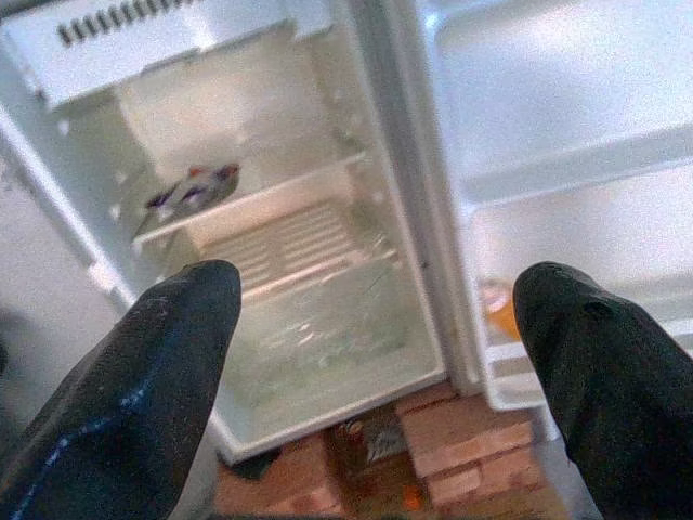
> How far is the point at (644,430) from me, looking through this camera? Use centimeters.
6.2 centimeters
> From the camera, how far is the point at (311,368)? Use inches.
34.3 inches
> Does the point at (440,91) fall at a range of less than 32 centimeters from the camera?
No
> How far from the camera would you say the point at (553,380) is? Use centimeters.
8.6 centimeters
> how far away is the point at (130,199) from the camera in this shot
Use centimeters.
70.2 centimeters
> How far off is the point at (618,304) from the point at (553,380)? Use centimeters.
2.1 centimeters
